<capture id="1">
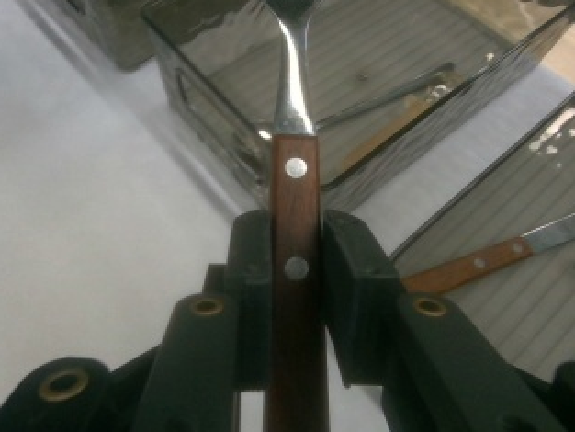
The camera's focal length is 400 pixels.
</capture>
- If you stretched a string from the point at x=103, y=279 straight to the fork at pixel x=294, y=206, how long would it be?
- 18.3 centimeters
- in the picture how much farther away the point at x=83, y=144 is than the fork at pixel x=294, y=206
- 17.8 centimeters
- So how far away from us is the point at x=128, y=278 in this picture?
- 23.1 centimeters
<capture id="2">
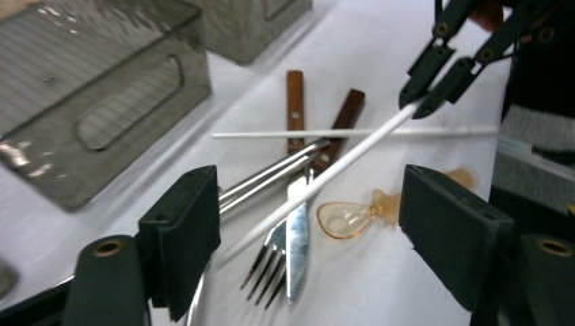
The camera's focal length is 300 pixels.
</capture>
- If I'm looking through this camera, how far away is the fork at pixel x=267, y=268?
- 18.4 centimeters
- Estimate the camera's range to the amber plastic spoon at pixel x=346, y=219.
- 20.6 centimeters
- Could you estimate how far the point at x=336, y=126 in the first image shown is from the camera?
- 28.6 centimeters
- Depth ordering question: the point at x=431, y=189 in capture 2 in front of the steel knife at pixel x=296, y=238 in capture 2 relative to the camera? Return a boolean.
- true
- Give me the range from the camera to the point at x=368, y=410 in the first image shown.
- 21.3 centimeters
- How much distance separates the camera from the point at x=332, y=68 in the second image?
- 30.2 centimeters
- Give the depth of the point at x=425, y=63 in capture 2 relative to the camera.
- 16.5 centimeters
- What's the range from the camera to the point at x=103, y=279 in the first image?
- 22.9 centimeters
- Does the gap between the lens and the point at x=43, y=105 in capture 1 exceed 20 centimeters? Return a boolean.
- true
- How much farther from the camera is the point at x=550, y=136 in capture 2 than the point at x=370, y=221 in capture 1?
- 86.1 centimeters
